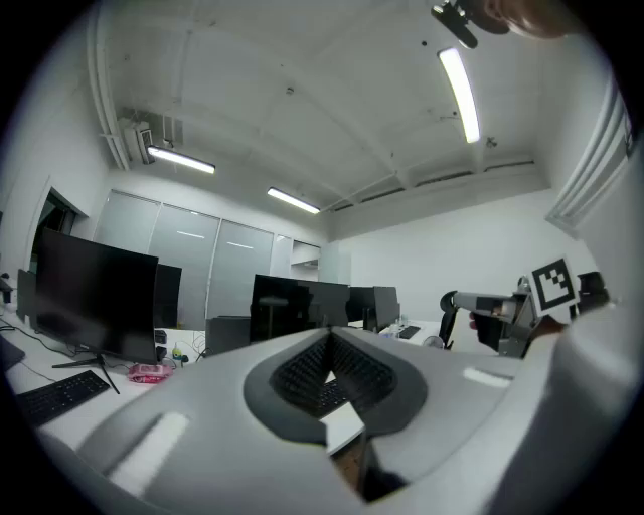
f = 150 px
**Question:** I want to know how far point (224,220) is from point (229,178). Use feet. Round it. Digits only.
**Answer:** 3

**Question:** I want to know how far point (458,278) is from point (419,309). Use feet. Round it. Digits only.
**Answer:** 3

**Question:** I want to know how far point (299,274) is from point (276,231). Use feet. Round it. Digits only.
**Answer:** 4

